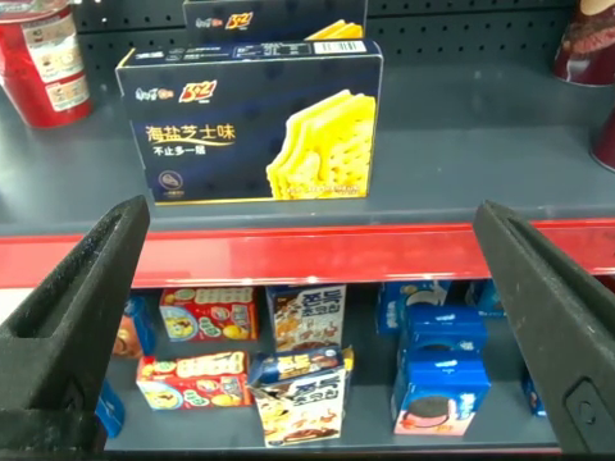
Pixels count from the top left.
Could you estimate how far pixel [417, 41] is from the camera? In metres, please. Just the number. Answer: 0.496
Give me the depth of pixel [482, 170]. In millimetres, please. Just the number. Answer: 345
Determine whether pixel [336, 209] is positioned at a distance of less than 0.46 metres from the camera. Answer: Yes.
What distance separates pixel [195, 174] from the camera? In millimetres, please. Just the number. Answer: 293
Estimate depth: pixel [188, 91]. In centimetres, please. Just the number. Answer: 25.5
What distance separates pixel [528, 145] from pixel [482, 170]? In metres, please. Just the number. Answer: 0.064
